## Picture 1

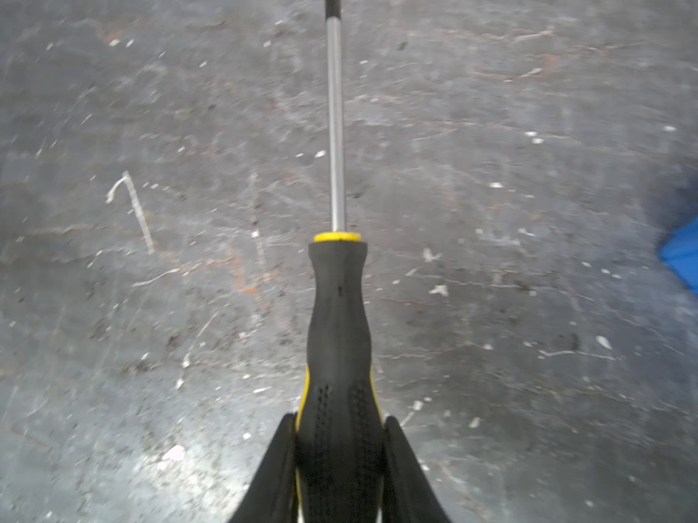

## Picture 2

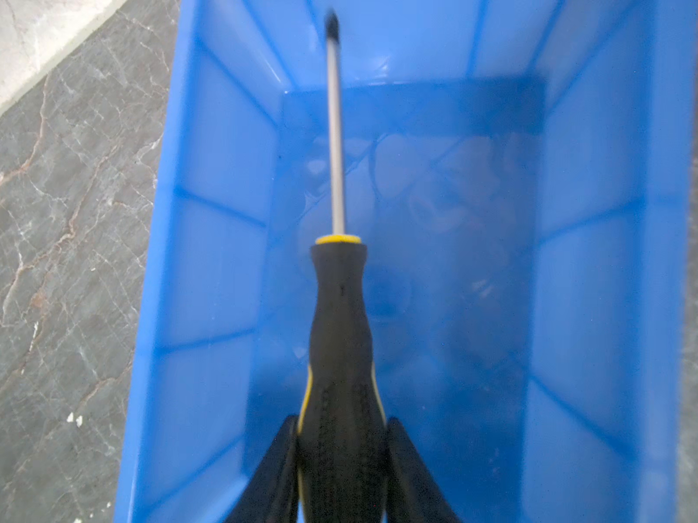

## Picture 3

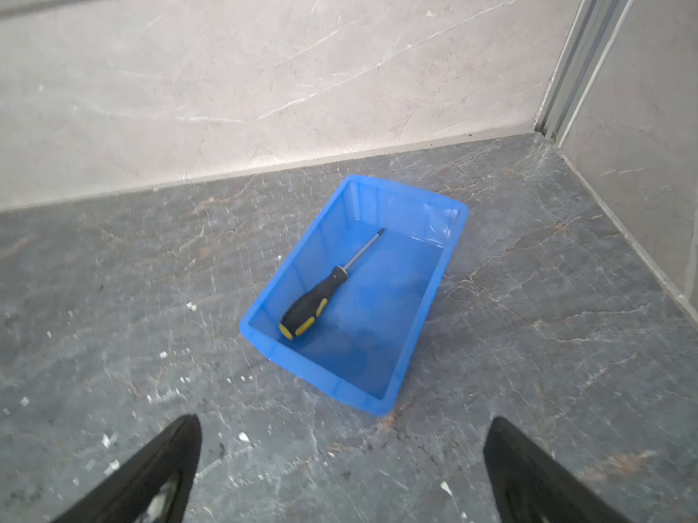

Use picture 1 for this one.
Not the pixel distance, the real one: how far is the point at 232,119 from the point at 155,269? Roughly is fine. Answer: 5 in
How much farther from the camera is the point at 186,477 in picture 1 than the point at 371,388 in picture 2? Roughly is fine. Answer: 4 in
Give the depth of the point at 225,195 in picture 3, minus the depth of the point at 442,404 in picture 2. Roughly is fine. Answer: 12 in
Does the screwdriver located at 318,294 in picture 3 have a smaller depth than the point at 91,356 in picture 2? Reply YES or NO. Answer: NO
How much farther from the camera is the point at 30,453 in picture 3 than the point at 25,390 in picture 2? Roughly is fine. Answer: 3 in
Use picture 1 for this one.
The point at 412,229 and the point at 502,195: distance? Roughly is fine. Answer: 3 in
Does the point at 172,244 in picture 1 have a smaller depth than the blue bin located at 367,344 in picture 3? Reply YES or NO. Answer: YES
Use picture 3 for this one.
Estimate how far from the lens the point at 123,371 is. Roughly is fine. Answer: 11 in
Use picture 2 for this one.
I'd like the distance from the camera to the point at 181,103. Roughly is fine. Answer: 4 in
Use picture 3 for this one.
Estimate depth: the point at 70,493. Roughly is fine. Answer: 9 in
